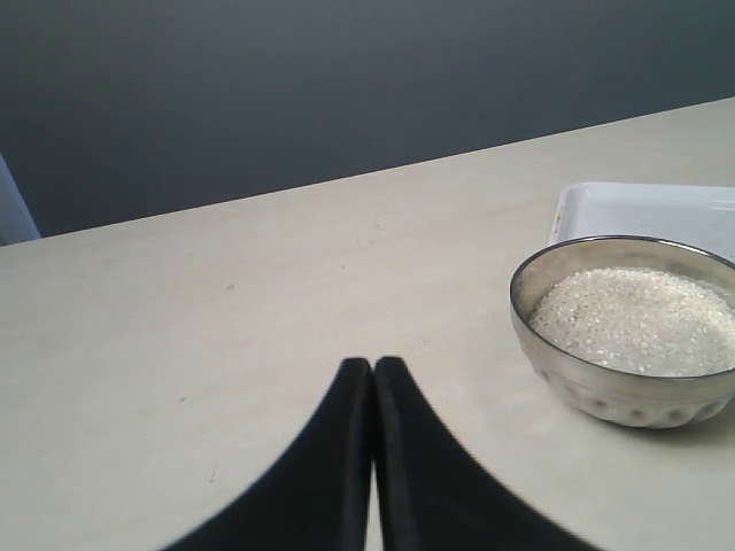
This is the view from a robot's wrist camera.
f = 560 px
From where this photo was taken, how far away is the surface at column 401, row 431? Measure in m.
0.087 m
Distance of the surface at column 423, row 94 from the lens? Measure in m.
0.923 m
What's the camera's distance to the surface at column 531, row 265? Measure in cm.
39.8 cm
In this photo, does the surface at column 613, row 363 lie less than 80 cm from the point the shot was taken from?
Yes
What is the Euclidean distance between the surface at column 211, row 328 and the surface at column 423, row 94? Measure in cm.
59.6 cm
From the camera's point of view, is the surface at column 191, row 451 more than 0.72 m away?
No
